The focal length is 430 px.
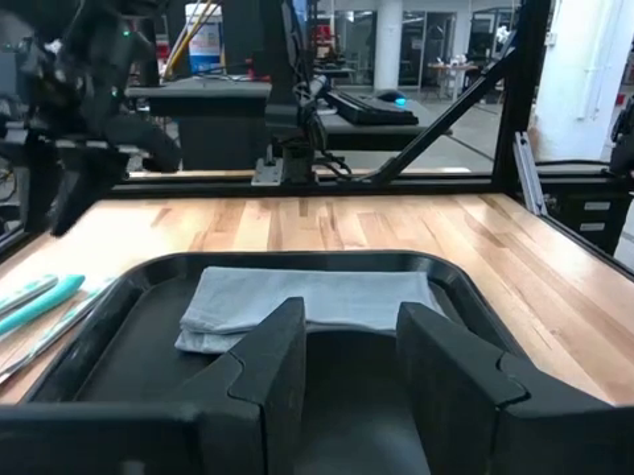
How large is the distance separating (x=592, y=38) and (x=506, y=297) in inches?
151.23

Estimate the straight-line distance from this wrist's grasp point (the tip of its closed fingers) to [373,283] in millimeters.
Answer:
337

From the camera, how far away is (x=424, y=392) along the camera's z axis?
0.281ft

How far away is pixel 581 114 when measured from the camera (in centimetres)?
352.4

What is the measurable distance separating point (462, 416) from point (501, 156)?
74.8 centimetres

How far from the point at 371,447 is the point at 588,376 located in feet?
0.612

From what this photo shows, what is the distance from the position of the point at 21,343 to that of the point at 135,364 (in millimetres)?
114

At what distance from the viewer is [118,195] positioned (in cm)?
72.0

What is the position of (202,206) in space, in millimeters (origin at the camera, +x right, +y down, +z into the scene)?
(-183, -49, 682)

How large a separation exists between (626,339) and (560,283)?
3.93 inches

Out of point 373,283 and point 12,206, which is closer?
point 373,283

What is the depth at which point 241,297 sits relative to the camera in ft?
1.363

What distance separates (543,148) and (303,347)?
13.789ft

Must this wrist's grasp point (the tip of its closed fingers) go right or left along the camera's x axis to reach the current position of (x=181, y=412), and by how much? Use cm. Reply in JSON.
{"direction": "left", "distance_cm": 2.0}

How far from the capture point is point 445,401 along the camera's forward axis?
0.076 m

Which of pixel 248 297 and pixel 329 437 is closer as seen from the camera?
pixel 329 437

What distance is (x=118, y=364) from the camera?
1.112ft

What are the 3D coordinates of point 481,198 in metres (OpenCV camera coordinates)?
(0.278, -0.066, 0.725)

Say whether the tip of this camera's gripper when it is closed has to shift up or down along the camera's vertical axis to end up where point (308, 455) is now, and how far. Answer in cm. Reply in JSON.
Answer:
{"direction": "down", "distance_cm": 11.6}

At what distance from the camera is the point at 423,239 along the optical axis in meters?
0.572

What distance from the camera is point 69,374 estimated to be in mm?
309

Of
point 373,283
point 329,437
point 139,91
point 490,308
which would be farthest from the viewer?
point 139,91

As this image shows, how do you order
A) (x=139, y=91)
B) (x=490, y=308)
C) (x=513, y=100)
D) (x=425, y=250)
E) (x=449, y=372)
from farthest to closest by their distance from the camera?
1. (x=139, y=91)
2. (x=513, y=100)
3. (x=425, y=250)
4. (x=490, y=308)
5. (x=449, y=372)

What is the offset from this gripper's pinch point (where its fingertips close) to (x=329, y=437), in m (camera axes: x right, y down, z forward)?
(-0.001, 0.110, 0.167)

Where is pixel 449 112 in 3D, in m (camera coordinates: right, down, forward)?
(0.225, -0.212, 0.727)

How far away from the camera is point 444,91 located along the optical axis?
14.661 feet

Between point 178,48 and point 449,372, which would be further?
point 178,48
